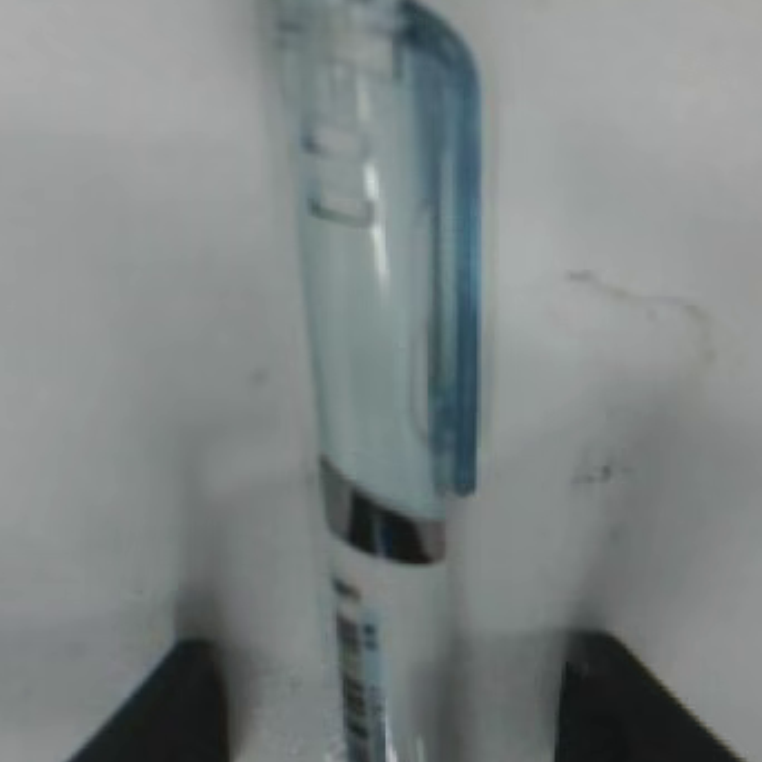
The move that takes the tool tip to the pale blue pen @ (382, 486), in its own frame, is 0.0 centimeters left, 2.9 centimeters up and 1.2 centimeters back.
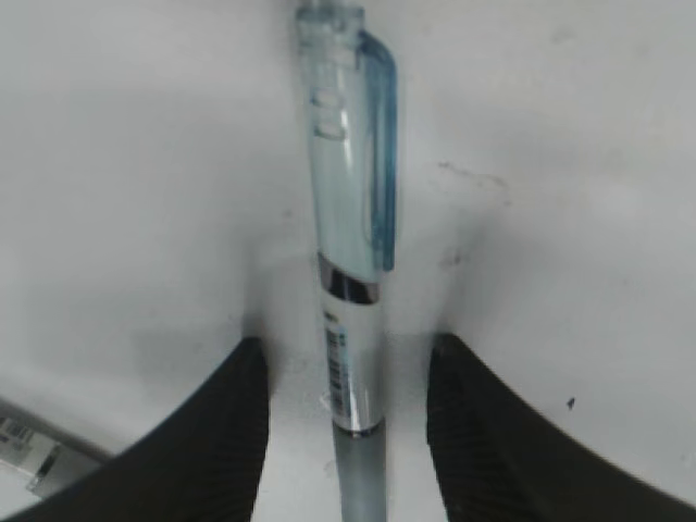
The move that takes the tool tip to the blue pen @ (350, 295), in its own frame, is 0.1 centimeters right, 2.2 centimeters up and 1.3 centimeters back.
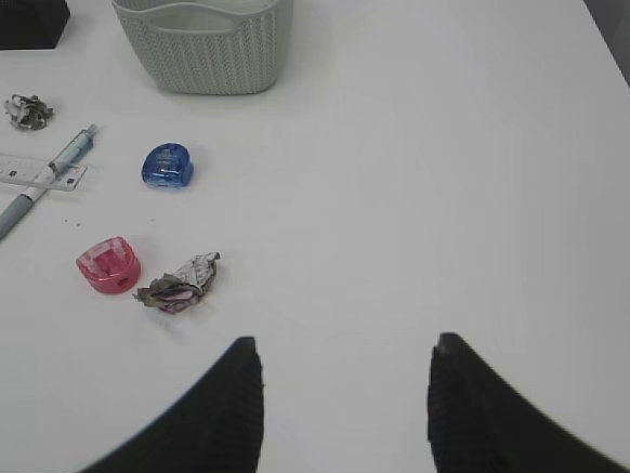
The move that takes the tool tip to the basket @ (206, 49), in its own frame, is 11.3 centimeters left, 3.1 centimeters up and 40.2 centimeters forward.
